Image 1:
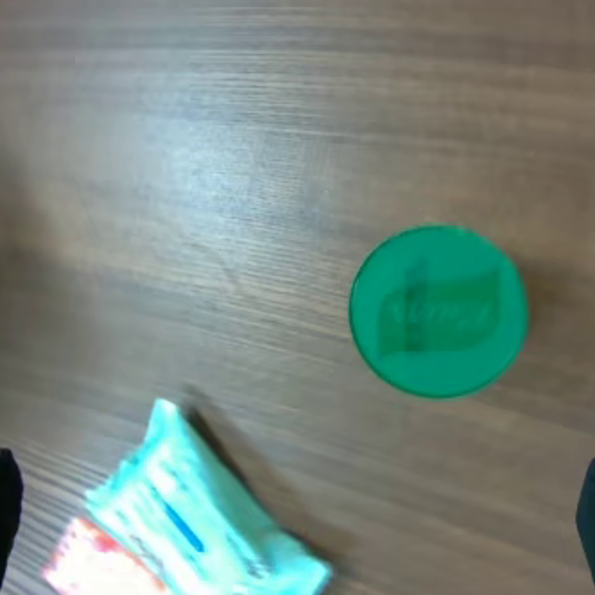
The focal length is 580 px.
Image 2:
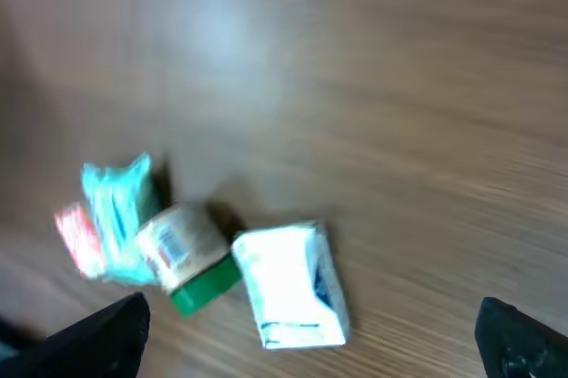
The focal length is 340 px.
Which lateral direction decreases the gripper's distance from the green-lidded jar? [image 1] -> Right.
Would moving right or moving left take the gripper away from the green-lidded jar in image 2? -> Right.
